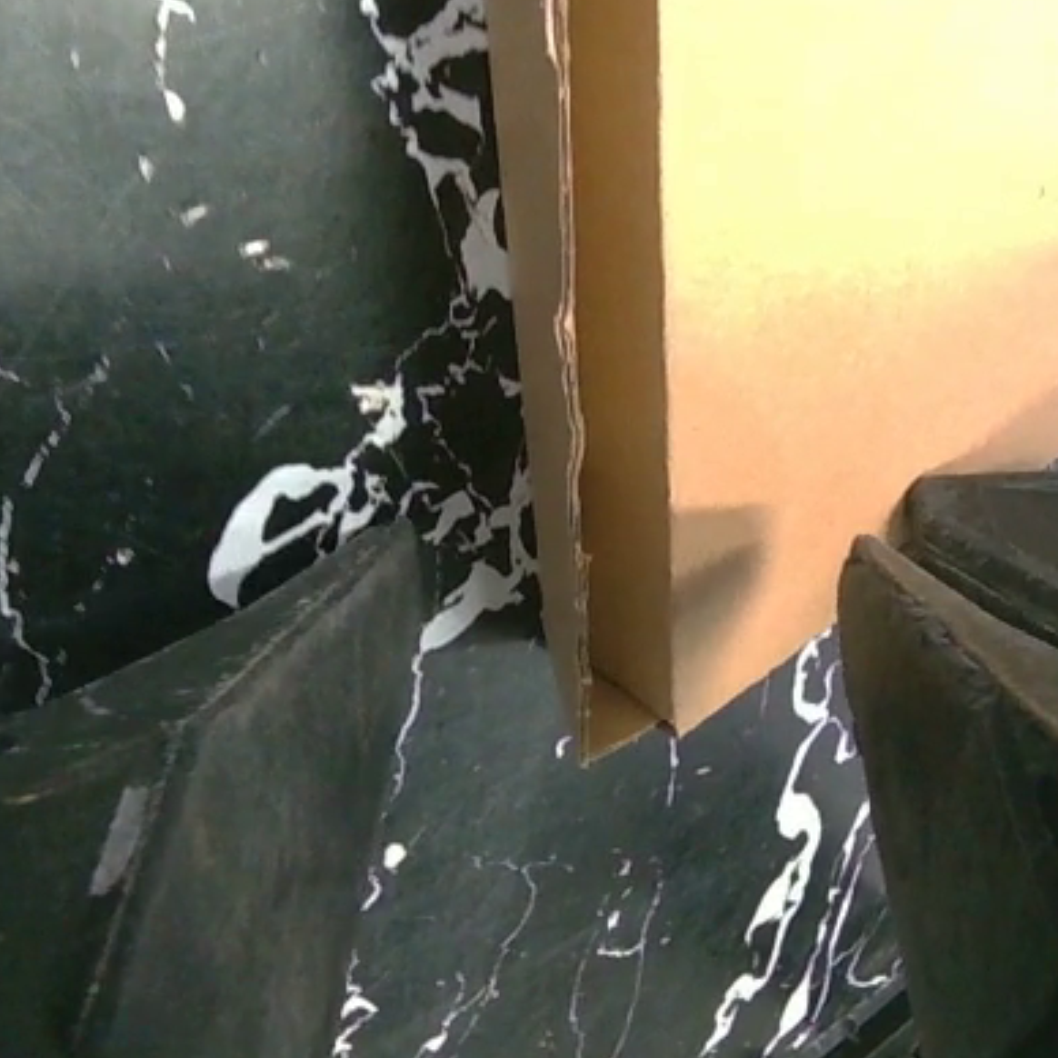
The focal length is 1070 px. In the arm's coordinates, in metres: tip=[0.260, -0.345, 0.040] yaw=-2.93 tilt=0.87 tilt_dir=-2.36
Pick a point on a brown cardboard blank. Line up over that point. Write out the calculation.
Brown cardboard blank: pixel (830, 20)
Spot straight below the gripper: (618, 557)
Error right in the picture: about 0.023 m
Error up in the picture: about 0.070 m
Picture right, in the arm's axes = (cos(yaw), sin(yaw)) = (cos(-2.93), sin(-2.93)) = (-0.978, -0.210)
Picture up, in the arm's axes = (-sin(yaw), cos(yaw)) = (0.210, -0.978)
Move = error right * picture right + error up * picture up = 0.023 * (-0.978, -0.210) + 0.070 * (0.210, -0.978) = (-0.008, -0.073) m
New position = tip + move = (0.260, -0.345) + (-0.008, -0.073) = (0.252, -0.418) m
Distance to move = sqrt((-0.008)^2 + (-0.073)^2) = 0.073 m
Already lined up (within 0.02 m)? 0.073 >= 0.02, so no
